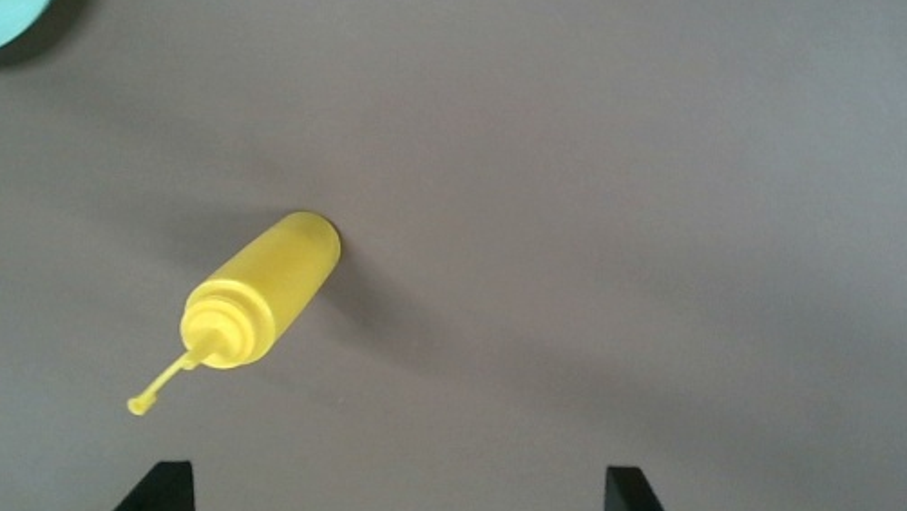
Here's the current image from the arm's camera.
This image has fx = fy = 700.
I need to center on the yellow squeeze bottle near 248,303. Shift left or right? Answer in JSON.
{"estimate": "left"}
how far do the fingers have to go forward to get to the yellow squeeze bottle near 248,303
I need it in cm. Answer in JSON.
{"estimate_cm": 17.9}
